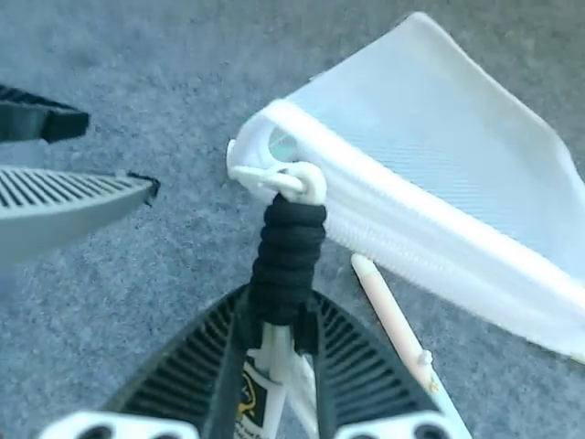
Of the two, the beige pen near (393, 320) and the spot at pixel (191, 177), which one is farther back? the spot at pixel (191, 177)
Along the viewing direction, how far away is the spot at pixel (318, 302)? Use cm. 12.0 cm
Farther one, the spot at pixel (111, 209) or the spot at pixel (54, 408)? the spot at pixel (54, 408)
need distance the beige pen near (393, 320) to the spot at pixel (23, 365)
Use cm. 18.8 cm
